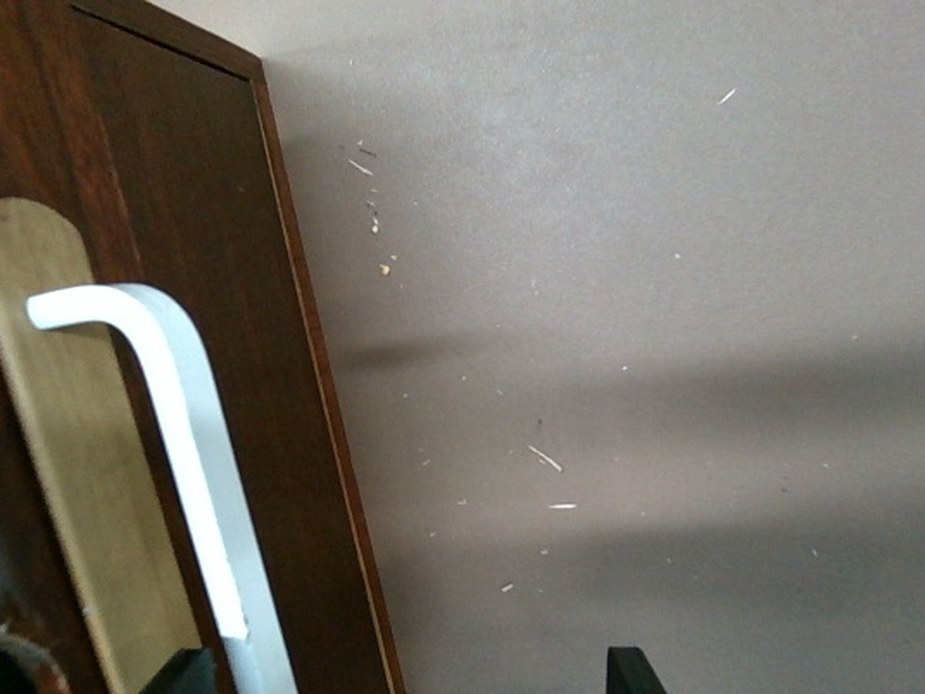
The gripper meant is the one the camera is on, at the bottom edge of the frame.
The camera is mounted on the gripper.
What's the left-right separation from the fingertips to the white bar handle at (182,449)? -> 52 mm to the left
What up/down adjustment of the end effector, in its own frame, centers it on the white bar handle at (182,449)? -> 57 mm up
